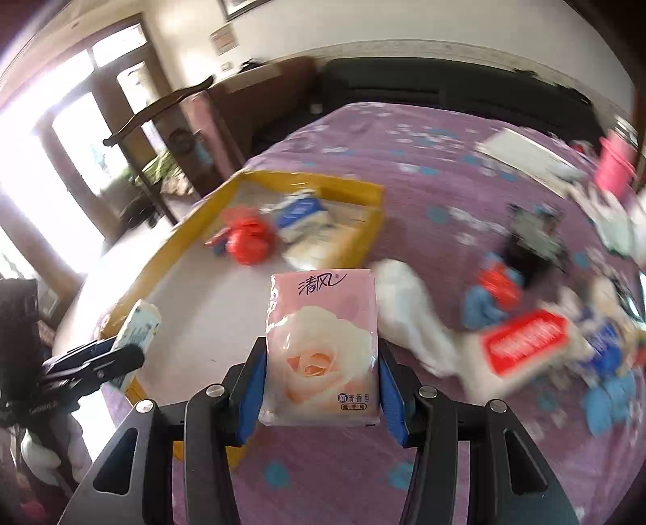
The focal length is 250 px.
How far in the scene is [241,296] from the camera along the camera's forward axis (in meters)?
0.249

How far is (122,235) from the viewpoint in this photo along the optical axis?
7.537 ft

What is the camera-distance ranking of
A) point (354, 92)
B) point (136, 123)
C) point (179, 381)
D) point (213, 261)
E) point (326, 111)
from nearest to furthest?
point (179, 381) < point (213, 261) < point (136, 123) < point (354, 92) < point (326, 111)

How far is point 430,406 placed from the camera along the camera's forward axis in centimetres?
6.8

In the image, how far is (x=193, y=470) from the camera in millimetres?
41

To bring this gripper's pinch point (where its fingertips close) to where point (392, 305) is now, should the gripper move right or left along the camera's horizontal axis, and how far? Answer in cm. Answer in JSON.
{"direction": "right", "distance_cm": 5.3}

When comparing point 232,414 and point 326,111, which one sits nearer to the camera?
point 232,414

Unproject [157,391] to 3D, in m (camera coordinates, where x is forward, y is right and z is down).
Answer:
(0.198, -0.169, 0.118)

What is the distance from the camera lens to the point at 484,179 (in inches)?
11.23

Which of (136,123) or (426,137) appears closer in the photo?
(426,137)

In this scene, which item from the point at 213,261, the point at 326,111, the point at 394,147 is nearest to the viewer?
the point at 213,261

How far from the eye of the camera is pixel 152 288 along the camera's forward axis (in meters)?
0.281

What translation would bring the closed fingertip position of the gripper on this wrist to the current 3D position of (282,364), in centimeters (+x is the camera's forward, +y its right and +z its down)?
(-2.4, -1.7, 0.2)

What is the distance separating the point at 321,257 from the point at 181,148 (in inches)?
30.92

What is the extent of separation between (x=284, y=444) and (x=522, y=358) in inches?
7.30

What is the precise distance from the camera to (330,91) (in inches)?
51.35

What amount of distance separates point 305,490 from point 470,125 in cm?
67.3

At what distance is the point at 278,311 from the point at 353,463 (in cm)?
12.6

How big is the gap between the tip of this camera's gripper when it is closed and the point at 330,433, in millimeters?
83

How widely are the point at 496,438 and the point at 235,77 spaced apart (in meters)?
1.581

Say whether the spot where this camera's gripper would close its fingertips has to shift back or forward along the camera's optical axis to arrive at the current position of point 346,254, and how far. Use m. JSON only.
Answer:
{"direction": "forward", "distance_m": 0.081}

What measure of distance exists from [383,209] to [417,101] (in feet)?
4.329

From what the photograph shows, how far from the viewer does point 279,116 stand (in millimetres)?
1299

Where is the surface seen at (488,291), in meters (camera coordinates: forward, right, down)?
(0.165, 0.135, 0.010)

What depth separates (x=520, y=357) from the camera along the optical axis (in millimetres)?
124

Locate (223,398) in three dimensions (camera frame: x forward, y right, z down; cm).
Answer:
(7.1, -3.2, 4.0)

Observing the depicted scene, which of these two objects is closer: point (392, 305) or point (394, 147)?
point (392, 305)
